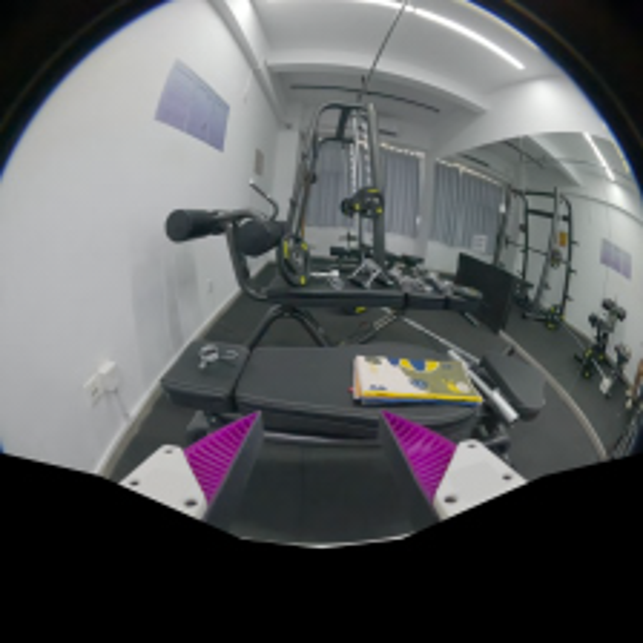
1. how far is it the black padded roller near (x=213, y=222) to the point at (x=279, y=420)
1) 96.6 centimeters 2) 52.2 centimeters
1)
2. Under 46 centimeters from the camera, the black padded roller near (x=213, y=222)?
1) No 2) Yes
1)
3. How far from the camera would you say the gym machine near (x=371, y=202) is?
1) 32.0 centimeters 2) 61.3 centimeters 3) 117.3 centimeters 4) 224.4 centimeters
4)
